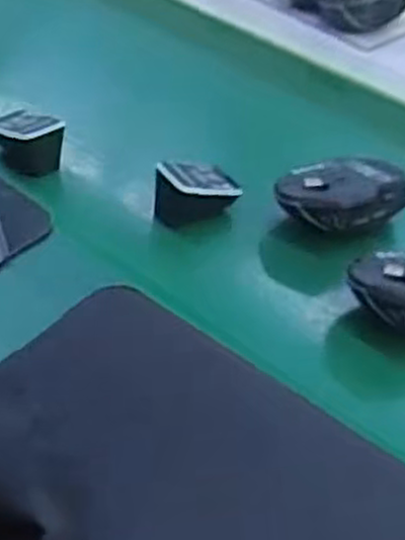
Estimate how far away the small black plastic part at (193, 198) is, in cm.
64.0
